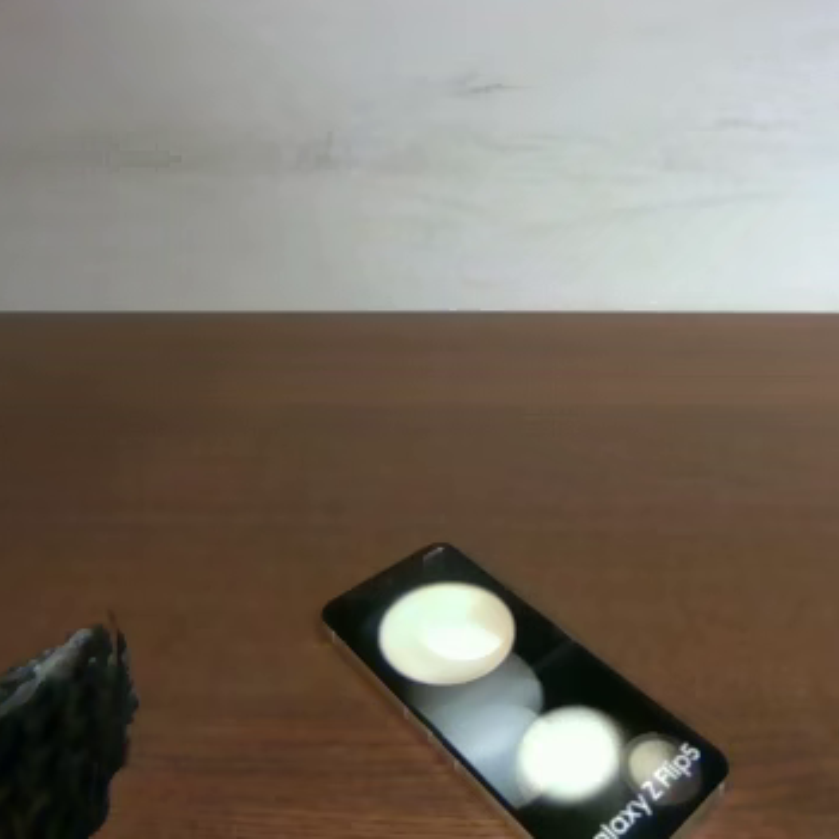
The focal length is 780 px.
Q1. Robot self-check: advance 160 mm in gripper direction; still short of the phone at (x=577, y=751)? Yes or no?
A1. No

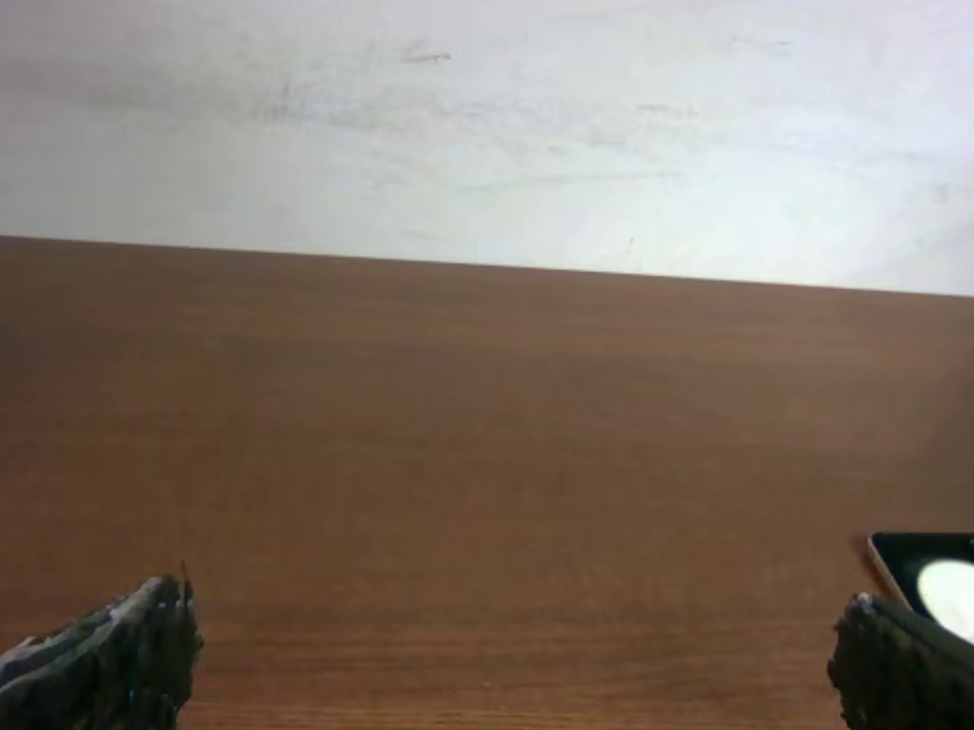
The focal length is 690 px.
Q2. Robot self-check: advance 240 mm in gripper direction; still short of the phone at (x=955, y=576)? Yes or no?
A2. No

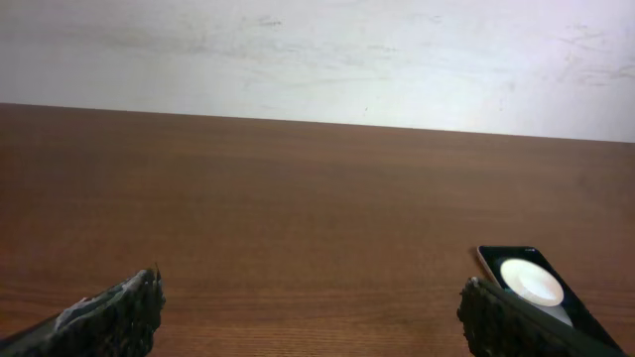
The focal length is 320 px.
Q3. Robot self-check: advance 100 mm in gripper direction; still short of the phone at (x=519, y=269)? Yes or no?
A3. Yes

